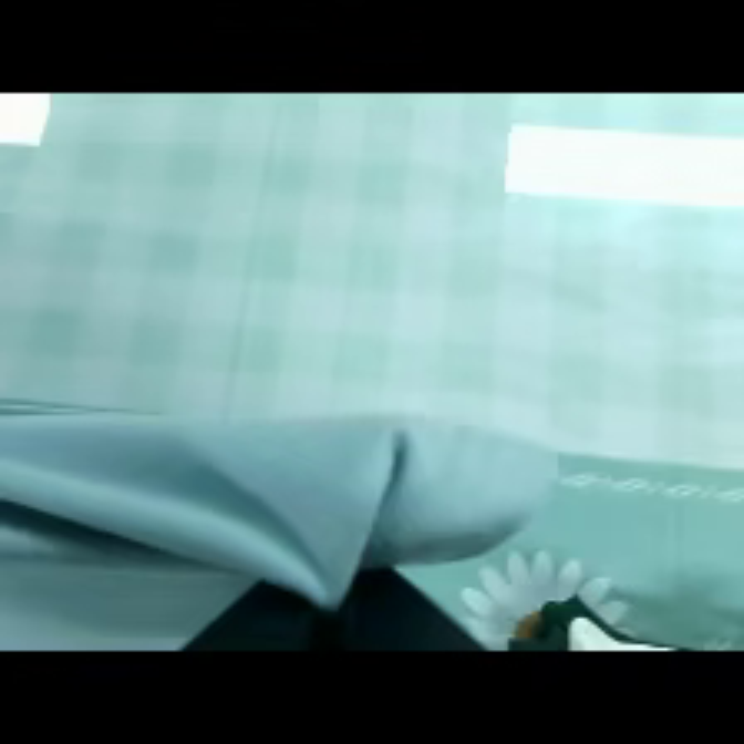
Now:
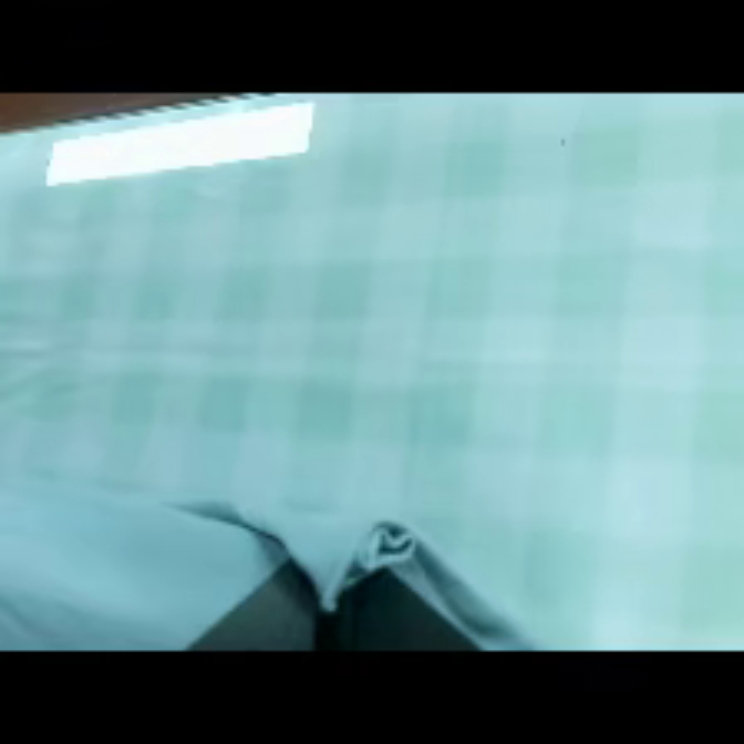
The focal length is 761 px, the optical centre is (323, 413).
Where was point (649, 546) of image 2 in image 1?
[409, 322]
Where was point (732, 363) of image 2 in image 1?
[457, 209]
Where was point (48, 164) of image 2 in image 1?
out of view
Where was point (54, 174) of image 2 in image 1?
out of view
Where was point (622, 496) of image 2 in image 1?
[392, 292]
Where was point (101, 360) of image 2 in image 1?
out of view
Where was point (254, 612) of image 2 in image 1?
on the gripper
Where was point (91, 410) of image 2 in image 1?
out of view
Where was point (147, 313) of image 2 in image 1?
out of view
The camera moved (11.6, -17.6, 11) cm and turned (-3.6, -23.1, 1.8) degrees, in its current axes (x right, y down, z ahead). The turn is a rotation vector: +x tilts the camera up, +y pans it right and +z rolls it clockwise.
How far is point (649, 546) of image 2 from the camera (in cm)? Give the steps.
Same point in image 1: (409, 322)
Lens distortion: small
Without the rotation = (409, 322) rotated by (3.6, 23.1, -1.8) degrees = (753, 247)
Parallax in y = 247 - 546 = -299 px
Pixels from centre = 247 - 413 = -166 px
Depth = (focal length * move down - pixels from centre * move ahead) / parallax = (761 * (-17.6) - (-166) * 11) / (-299) = (-13393.6 - (-1826)) / (-299) = -11567.6 / (-299) = 38.7 cm
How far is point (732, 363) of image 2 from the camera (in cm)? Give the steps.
Same point in image 1: (457, 209)
Lens distortion: small
Without the rotation = (457, 209) rotated by (3.6, 23.1, -1.8) degrees = (817, 105)
Parallax in y = 105 - 363 = -258 px
Pixels from centre = 105 - 413 = -308 px
Depth = (focal length * move down - pixels from centre * move ahead) / parallax = (761 * (-17.6) - (-308) * 11) / (-258) = (-13393.6 - (-3388)) / (-258) = -10005.6 / (-258) = 38.8 cm
